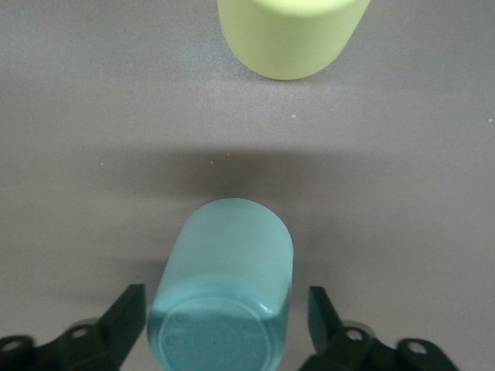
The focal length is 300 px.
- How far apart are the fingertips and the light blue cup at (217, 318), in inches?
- 2.1 inches
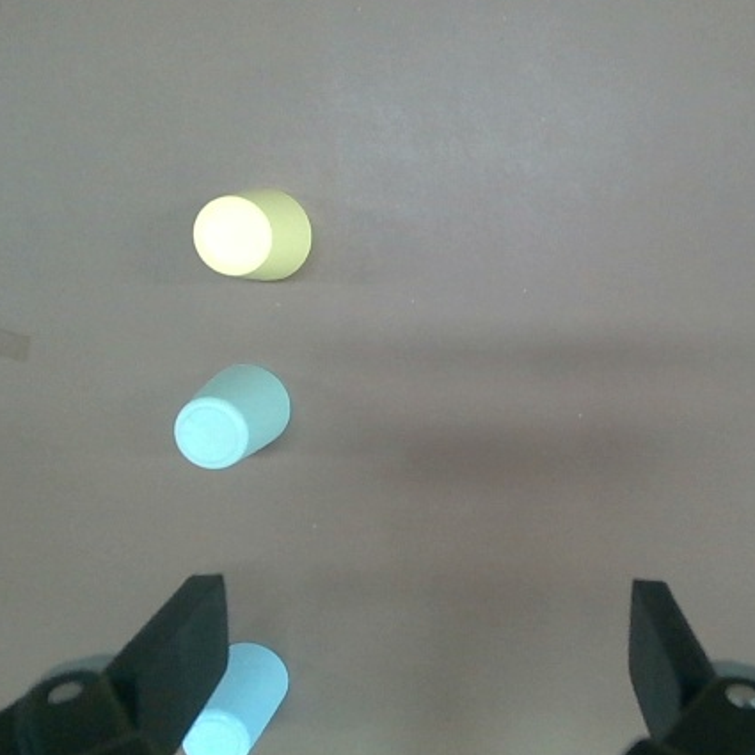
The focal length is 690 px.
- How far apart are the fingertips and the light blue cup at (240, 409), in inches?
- 15.4 inches
